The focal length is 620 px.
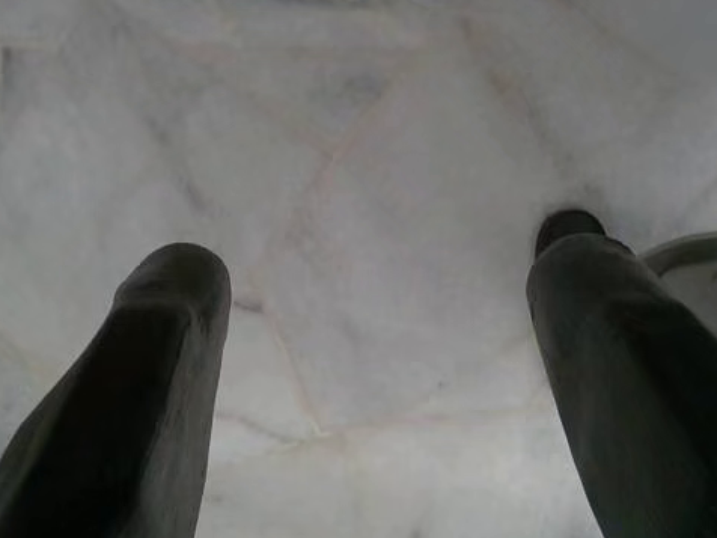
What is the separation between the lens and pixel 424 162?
0.593 meters

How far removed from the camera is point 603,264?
91 millimetres

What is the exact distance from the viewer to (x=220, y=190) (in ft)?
2.015

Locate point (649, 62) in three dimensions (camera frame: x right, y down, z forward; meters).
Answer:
(0.269, -0.191, 0.563)

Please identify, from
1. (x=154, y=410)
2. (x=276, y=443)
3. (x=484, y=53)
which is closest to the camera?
(x=154, y=410)

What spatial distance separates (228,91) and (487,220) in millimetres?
286

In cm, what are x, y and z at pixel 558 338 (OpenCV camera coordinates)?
(3.0, 1.1, 9.5)

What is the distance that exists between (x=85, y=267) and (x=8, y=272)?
9.0 centimetres

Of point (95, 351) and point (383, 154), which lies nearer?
point (95, 351)

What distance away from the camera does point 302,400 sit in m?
0.638

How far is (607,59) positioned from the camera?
565 mm

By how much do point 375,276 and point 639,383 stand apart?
1.783 feet

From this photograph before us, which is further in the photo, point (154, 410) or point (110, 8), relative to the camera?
point (110, 8)

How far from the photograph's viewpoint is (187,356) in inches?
2.82

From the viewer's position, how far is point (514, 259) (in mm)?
599

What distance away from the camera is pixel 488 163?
0.588 m

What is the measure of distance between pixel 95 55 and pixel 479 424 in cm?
54.1

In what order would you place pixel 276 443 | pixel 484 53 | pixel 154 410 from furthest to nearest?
pixel 276 443
pixel 484 53
pixel 154 410

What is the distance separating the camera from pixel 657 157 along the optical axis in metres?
0.575

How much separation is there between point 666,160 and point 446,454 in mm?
356

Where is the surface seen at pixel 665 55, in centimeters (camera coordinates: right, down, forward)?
(28.2, -19.7, 56.1)

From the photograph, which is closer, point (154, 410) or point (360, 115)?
point (154, 410)

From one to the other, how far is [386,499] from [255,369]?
191 mm
